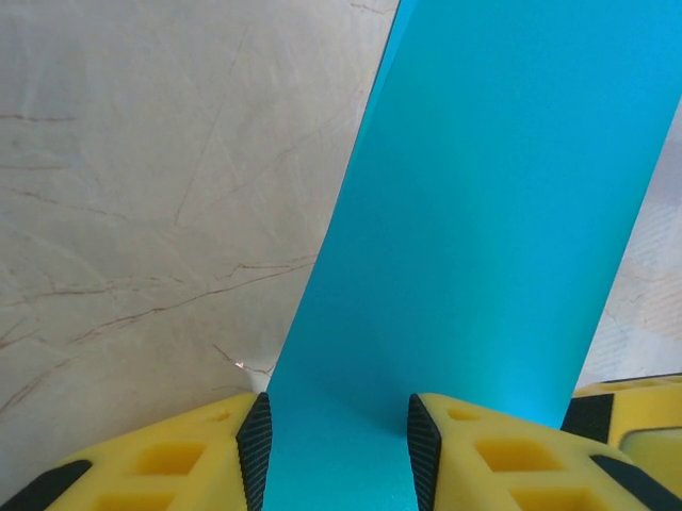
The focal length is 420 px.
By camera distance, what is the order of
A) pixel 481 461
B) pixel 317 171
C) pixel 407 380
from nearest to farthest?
pixel 481 461
pixel 317 171
pixel 407 380

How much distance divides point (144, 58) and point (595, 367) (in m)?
0.295

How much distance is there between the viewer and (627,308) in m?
0.272

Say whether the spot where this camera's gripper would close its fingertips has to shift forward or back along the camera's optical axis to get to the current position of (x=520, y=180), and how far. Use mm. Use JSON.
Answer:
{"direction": "forward", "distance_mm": 24}

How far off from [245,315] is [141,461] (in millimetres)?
32

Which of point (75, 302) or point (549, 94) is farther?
point (549, 94)

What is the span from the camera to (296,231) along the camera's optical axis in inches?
3.51

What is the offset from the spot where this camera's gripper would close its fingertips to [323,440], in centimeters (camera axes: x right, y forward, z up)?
(-0.4, 1.1, -1.0)

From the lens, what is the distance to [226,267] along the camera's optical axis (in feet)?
0.266

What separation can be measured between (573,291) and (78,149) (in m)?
0.137

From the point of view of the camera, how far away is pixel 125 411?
0.249 feet

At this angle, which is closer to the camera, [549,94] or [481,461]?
[481,461]

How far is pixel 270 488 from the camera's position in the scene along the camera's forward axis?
0.101m

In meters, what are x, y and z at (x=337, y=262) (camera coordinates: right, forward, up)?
(0.001, 0.097, -0.001)

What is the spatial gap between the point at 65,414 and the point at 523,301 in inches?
4.56

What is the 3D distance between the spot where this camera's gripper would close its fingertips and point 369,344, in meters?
0.019

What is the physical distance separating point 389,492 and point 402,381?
1.29 inches

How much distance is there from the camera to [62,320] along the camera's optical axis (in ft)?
0.215

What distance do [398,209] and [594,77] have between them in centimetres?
7.6

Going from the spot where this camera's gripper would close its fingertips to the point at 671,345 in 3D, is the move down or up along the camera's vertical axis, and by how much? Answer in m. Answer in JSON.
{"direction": "down", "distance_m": 0.054}

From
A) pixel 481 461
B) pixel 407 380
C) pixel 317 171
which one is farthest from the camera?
pixel 407 380

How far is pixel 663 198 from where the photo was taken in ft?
0.843

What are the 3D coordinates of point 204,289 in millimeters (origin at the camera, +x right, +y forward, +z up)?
(-25, 79, -6)

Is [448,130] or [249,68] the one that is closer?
[249,68]

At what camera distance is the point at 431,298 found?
110 mm

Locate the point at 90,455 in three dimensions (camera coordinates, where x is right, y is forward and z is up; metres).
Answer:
(-0.038, 0.064, -0.031)

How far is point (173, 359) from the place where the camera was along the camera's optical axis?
7.9 cm
